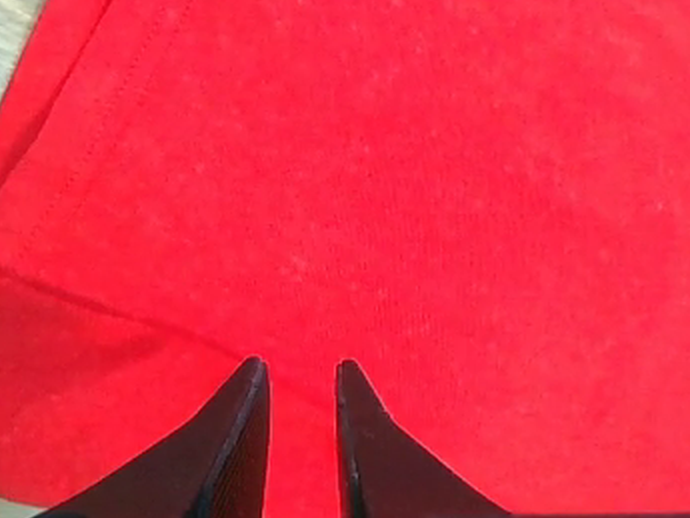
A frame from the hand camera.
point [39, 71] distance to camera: 20.1 centimeters
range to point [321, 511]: 24.8 centimeters
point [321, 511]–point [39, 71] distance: 15.5 centimeters
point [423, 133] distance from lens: 25.9 centimeters
